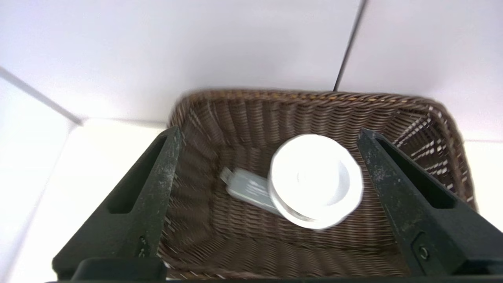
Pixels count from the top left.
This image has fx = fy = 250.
is the white round container thinner than 23 centimetres across
1. Yes
2. No
1
If I'm looking through this camera, how far away is the white round container?
1. 30 centimetres
2. 62 centimetres
3. 43 centimetres
1
